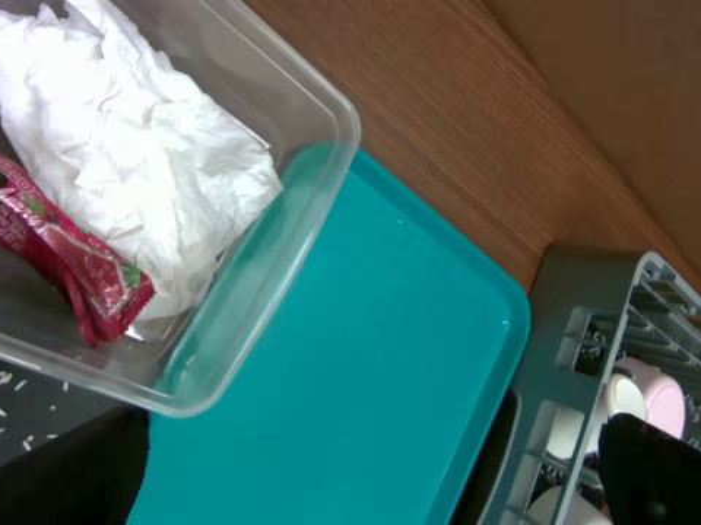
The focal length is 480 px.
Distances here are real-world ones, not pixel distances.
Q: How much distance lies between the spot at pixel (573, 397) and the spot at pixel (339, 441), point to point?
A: 8.5 in
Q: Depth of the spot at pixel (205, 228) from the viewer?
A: 11.6 in
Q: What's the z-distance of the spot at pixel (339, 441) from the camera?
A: 15.5 in
